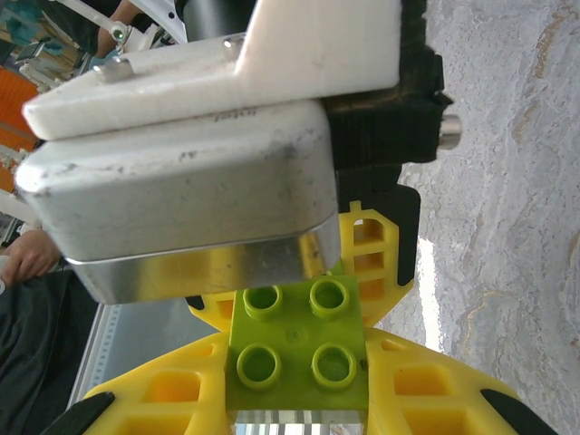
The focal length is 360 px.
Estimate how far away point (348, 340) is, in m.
0.080
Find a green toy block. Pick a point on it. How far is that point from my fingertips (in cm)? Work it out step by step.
Where the fingertips would meet: at (295, 351), depth ~ 9.3 cm
Green toy block: at (296, 357), depth ~ 7.8 cm
Forward = object depth - fingertip depth = 7.8 - 9.3 = -1.5 cm
Right of the fingertips ~ 0.0 cm
Down from the fingertips ~ -0.4 cm
Total distance = sqrt(forward**2 + right**2 + down**2) = sqrt((-1.5)**2 + 0.0**2 + (-0.4)**2) = 1.6 cm
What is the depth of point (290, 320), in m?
0.083
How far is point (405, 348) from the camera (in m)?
0.078
